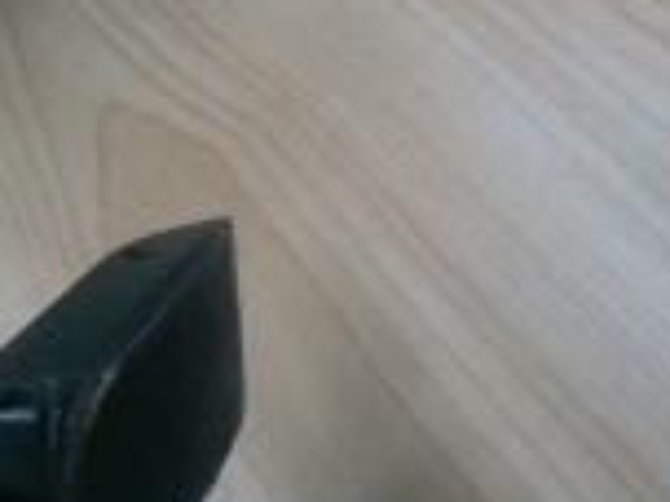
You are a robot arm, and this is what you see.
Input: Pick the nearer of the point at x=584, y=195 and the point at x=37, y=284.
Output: The nearer one is the point at x=584, y=195.
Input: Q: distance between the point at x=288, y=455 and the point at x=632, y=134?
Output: Close to 6.7cm.
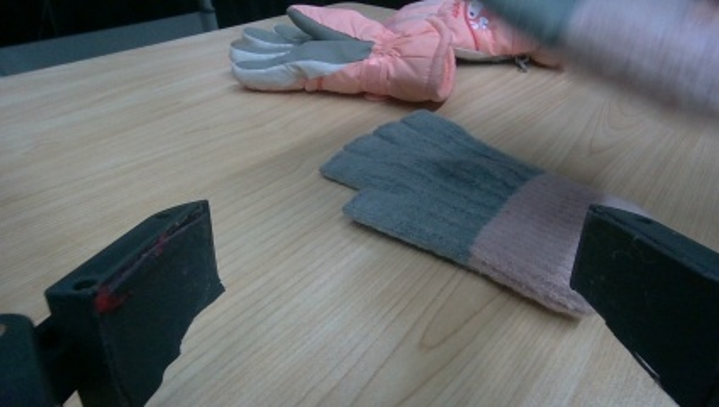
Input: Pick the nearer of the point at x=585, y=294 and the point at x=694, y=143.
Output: The nearer one is the point at x=585, y=294.
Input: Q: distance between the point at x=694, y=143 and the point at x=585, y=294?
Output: Close to 24.8cm.
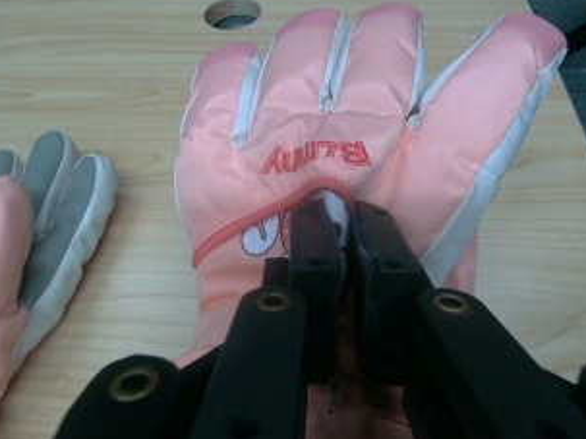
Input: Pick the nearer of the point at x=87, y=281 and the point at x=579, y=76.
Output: The nearer one is the point at x=87, y=281.
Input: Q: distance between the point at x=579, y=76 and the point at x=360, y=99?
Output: Close to 128.9cm.
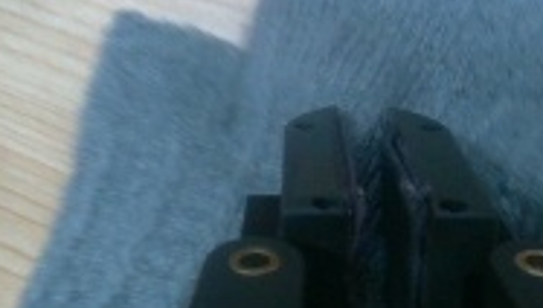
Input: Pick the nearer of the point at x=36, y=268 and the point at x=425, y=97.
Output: The nearer one is the point at x=425, y=97.
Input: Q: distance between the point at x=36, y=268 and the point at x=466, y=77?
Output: Close to 8.9cm.
